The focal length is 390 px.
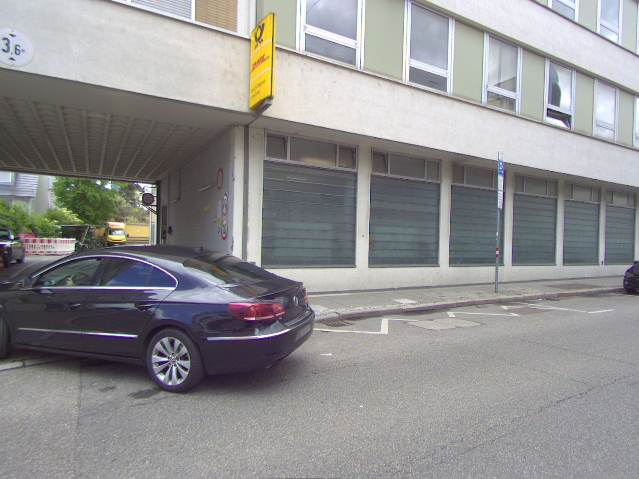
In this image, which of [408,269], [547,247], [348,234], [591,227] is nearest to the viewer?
[348,234]

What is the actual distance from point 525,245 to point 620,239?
25.0 feet

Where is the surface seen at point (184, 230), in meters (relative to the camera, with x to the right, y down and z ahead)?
(-4.94, -0.30, 14.23)

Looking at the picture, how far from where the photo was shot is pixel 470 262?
46.0 ft

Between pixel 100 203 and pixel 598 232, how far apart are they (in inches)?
1810

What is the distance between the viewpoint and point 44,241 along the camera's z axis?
25.2m

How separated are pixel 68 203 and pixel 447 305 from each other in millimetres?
42627

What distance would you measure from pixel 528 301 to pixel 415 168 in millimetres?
5958

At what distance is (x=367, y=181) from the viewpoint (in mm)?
11593

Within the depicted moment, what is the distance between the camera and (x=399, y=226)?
12555 millimetres

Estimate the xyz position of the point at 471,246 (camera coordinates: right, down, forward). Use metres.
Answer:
(5.40, 0.24, 14.19)

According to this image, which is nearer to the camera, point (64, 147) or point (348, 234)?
point (348, 234)

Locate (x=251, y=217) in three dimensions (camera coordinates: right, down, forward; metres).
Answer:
(-1.69, -0.53, 9.77)

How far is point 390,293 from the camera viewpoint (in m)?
10.2

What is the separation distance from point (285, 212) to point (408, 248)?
4600 millimetres

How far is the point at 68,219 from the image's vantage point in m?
34.1

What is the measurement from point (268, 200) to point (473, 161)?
308 inches

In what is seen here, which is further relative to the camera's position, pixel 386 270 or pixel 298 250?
pixel 386 270

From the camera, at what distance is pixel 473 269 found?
14.1 meters

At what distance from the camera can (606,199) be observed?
18753 millimetres

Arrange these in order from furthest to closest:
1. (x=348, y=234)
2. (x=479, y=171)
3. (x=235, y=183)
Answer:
(x=479, y=171) > (x=348, y=234) > (x=235, y=183)

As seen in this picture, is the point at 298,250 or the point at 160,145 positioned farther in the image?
the point at 160,145

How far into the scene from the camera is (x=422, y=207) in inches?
506
